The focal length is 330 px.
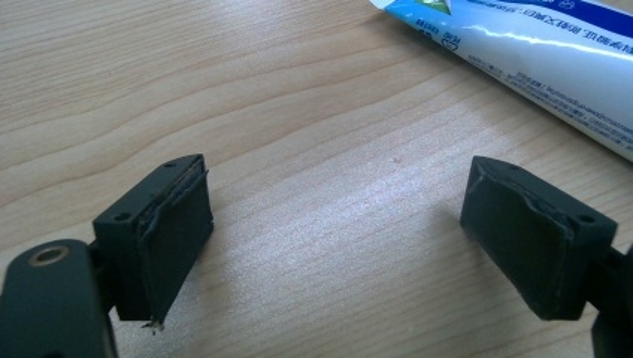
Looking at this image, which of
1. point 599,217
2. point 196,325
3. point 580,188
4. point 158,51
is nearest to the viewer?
point 599,217

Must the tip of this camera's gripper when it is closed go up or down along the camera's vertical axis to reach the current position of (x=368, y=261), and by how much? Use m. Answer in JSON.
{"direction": "down", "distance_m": 0.023}

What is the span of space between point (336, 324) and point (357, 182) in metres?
0.045

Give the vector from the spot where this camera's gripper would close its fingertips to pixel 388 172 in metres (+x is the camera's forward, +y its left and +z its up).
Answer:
(0.001, -0.015, 0.004)

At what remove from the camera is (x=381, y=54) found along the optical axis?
134mm

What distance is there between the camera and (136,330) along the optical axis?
0.293ft

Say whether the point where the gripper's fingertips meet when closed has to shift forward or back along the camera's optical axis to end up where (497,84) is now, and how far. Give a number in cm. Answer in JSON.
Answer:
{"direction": "forward", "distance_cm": 1.8}

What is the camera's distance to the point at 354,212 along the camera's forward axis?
0.347ft

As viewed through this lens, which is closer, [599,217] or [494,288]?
[599,217]

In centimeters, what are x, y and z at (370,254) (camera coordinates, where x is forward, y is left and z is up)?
(10.0, -1.7, -2.3)

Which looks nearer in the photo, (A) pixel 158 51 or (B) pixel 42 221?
(B) pixel 42 221

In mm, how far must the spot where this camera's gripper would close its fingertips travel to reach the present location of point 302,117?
31

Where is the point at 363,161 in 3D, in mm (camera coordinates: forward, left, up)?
(114, -16, 6)

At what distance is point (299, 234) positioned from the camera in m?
0.102

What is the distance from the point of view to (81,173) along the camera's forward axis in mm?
109

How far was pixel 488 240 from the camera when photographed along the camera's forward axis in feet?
0.276

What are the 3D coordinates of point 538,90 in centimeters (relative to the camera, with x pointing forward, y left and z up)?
(11.3, -7.8, 3.1)

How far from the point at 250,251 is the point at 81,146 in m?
0.072

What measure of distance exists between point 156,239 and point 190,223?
0.050 ft

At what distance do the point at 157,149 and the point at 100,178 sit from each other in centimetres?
2.0

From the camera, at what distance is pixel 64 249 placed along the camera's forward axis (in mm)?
61

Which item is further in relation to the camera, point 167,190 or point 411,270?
point 411,270

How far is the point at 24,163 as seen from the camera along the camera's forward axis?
110mm

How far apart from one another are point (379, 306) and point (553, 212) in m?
0.051

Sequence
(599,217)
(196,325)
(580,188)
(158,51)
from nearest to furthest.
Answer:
(599,217), (196,325), (580,188), (158,51)

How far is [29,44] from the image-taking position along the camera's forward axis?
0.436 ft

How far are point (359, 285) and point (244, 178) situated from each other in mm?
51
